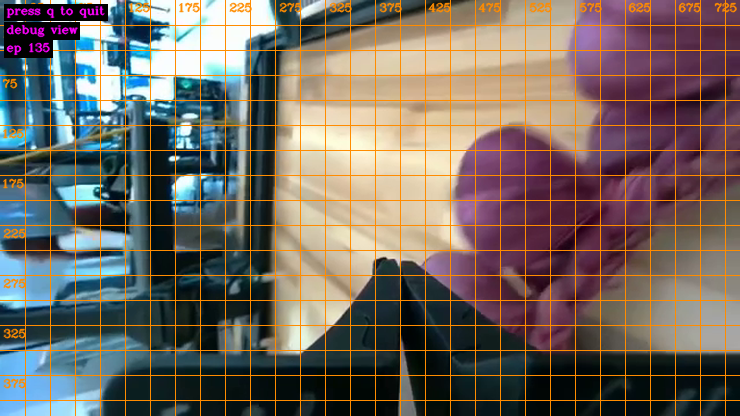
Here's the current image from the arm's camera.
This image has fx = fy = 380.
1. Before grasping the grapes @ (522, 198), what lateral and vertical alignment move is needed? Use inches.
right by 1.7 in; up by 0.6 in
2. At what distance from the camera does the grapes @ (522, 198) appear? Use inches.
5.1 in
